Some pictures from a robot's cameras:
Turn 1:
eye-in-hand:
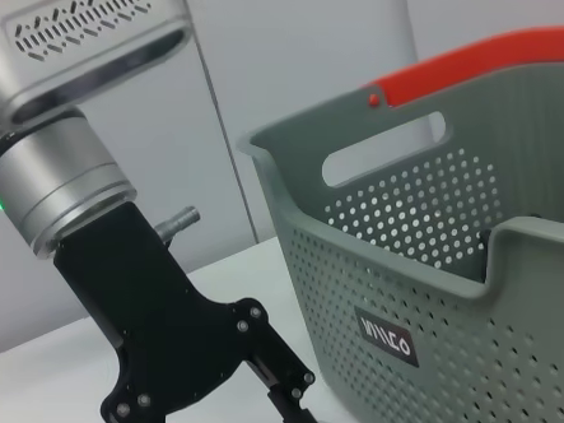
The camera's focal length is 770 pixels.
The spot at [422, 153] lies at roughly 0.608 meters from the camera.
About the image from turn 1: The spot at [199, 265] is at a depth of 0.885 meters.
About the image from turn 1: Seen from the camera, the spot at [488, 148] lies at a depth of 0.627 meters.
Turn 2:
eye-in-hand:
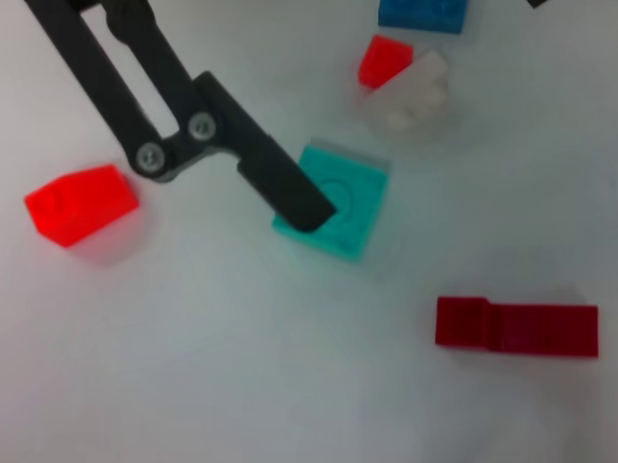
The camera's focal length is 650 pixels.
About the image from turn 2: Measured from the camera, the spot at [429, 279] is 0.221 meters away.
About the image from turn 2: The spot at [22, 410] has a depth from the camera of 0.224 meters.
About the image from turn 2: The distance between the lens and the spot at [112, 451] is 0.217 meters.
